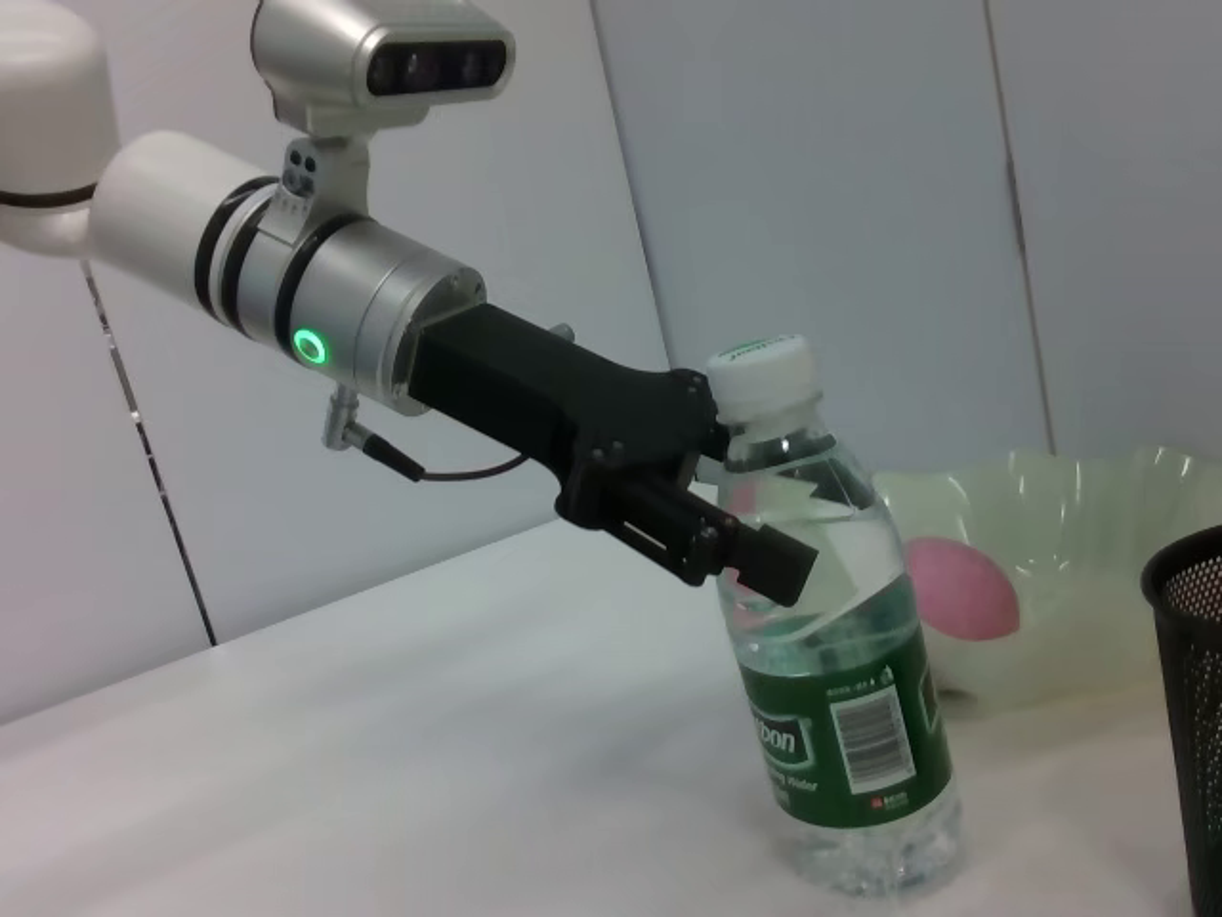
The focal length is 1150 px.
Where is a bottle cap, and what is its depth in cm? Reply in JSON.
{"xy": [760, 377], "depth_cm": 34.1}
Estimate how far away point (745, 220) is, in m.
0.815
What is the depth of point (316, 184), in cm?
36.8
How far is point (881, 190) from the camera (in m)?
0.686
